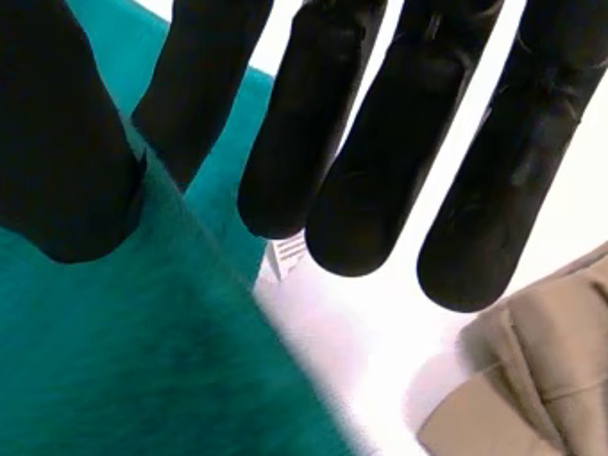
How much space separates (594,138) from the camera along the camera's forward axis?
46.1 centimetres

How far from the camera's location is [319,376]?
23.8cm

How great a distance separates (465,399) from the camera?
0.249 m

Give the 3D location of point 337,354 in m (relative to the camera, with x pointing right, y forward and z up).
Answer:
(0.011, 0.248, -0.045)

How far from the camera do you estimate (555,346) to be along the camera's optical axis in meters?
0.240

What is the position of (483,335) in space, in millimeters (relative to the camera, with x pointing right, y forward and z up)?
(73, 292, -44)

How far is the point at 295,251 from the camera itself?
26.7 centimetres

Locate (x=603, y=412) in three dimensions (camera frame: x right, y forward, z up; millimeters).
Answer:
(97, 232, -60)

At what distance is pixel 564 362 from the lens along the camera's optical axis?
0.238 metres

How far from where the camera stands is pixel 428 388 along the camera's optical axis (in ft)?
0.856

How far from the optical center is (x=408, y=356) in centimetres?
26.6

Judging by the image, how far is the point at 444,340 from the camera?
280 millimetres
